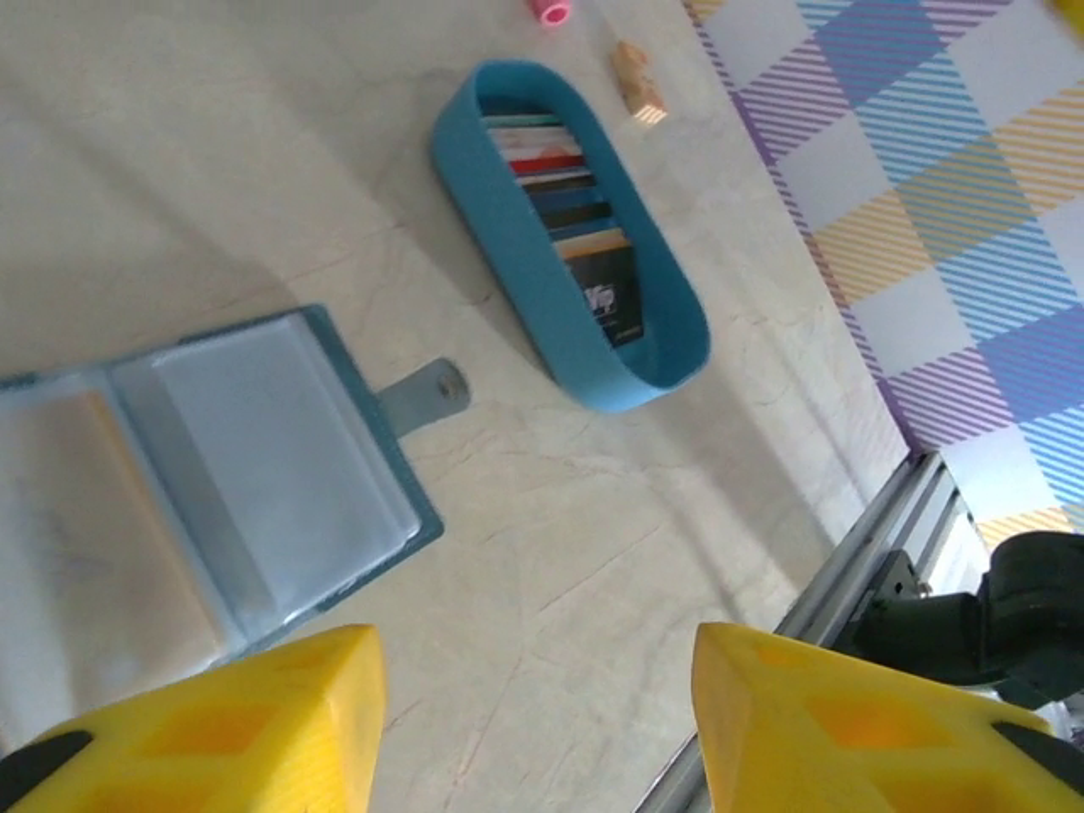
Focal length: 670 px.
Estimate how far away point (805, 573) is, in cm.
43.8
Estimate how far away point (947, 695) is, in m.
0.069
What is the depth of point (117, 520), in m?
0.186
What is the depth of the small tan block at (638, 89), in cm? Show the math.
Physical size ≈ 7.0 cm
Opposite edges: (620, 40), (652, 124)
Size in the image = √((652 − 620)² + (124 − 40)²) = 90 px
Depth = focal length × physical size ÷ size in the image = 670 × 7.0 ÷ 90 = 52.1 cm
